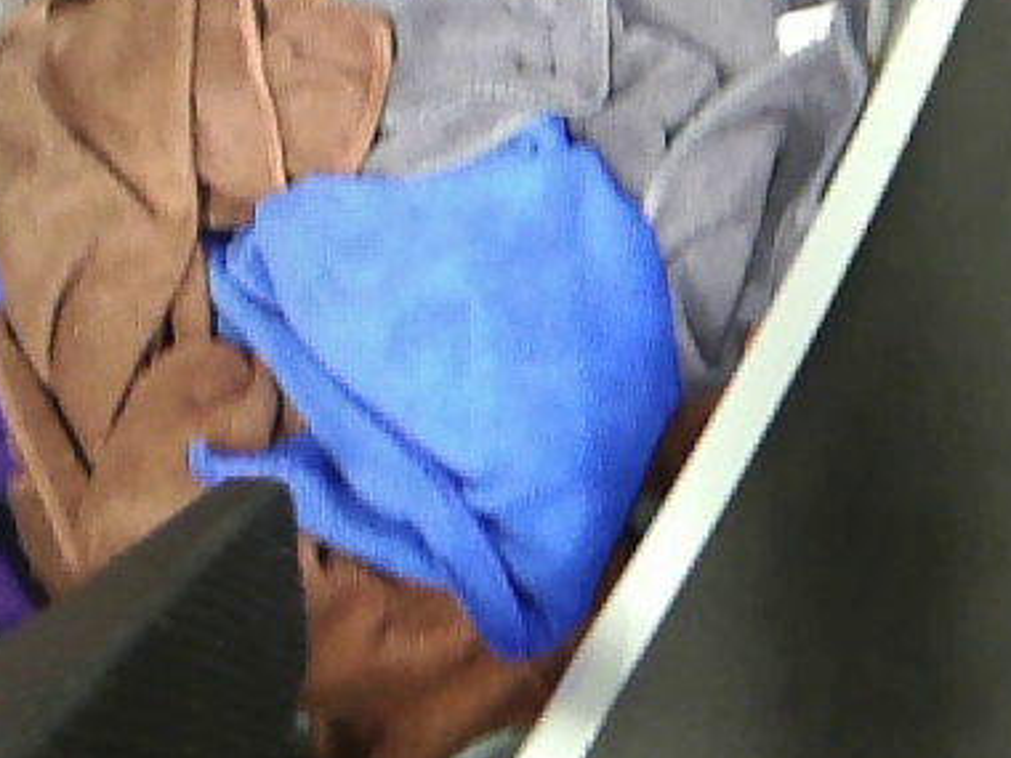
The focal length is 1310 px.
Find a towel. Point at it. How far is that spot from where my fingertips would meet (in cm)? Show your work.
Where the fingertips would meet: at (696, 565), depth ≈ 12.1 cm
Towel: at (464, 325), depth ≈ 38.6 cm
Forward = object depth - fingertip depth = 38.6 - 12.1 = 26.5 cm
Right of the fingertips ≈ -6.9 cm
Down from the fingertips ≈ -0.1 cm
Straight-line distance = sqrt(forward^2 + right^2 + down^2) = sqrt(26.5^2 + (-6.9)^2 + (-0.1)^2) = 27.4 cm
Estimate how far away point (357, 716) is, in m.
0.377
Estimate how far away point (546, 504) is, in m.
0.364
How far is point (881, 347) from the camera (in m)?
0.454
